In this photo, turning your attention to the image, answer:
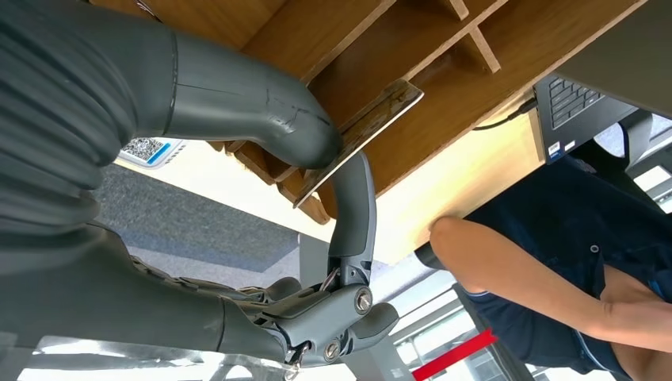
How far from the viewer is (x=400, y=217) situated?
480mm

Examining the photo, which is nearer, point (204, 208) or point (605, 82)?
point (605, 82)

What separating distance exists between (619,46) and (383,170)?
0.645ft

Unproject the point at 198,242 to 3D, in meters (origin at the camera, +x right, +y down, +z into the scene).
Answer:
(-0.653, 0.226, 1.627)

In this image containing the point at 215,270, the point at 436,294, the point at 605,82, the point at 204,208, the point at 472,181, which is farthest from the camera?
the point at 436,294

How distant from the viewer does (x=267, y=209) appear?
35.6 cm

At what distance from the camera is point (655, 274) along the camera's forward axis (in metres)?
0.541

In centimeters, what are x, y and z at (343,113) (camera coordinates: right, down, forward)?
(0.3, -3.3, 13.7)

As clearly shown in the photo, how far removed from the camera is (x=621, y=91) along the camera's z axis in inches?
8.52

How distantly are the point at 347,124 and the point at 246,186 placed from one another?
8.10 inches

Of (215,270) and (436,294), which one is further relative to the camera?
(436,294)

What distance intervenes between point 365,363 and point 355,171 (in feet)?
3.602

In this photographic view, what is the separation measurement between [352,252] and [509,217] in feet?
2.003

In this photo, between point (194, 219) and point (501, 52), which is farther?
point (194, 219)

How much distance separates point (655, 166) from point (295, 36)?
361.6 cm

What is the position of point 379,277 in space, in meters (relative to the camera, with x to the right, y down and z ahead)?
(0.367, 0.685, 2.847)

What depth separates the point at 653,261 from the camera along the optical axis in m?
0.547

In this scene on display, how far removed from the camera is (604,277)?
1.766 ft

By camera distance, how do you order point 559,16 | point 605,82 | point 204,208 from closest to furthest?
point 559,16, point 605,82, point 204,208

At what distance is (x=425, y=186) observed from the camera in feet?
1.440

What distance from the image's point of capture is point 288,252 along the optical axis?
198.0cm

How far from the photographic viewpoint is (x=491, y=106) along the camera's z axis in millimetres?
131

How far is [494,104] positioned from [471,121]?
10mm
